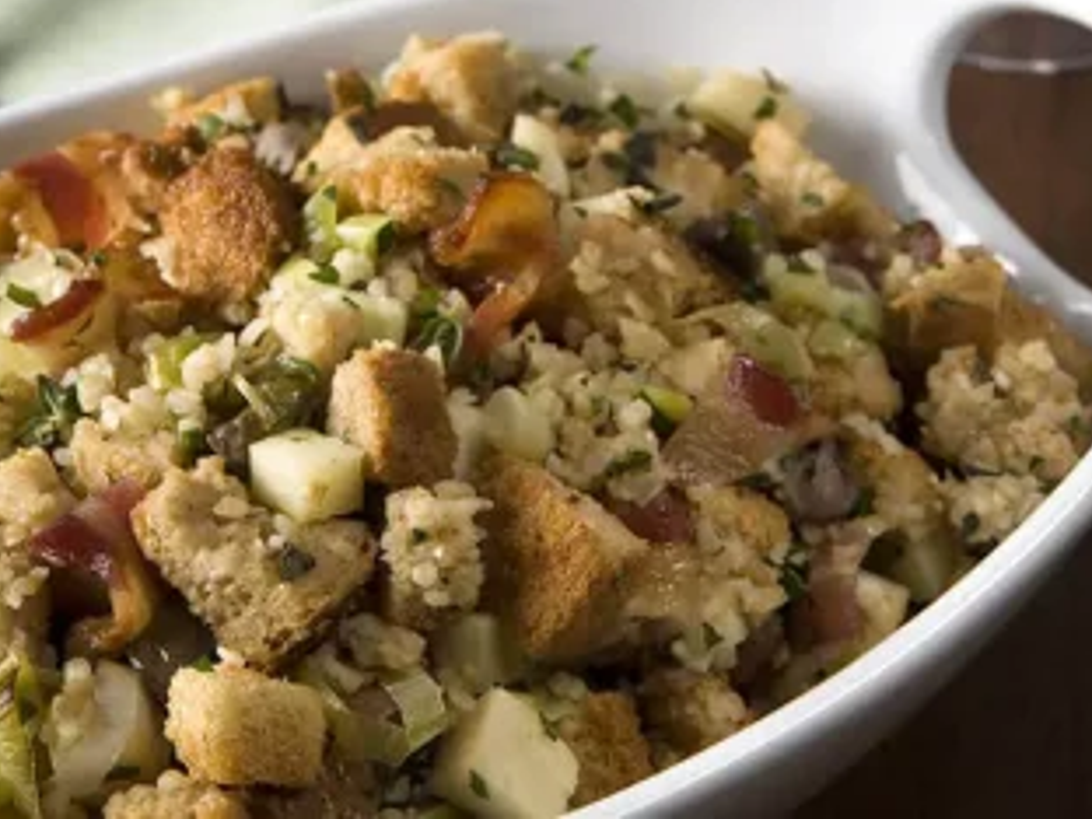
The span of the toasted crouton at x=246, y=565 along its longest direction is 3.4 centimetres.
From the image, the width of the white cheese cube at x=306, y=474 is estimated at 1.7 centimetres.
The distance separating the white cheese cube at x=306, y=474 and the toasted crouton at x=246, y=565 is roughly 1.8 centimetres.
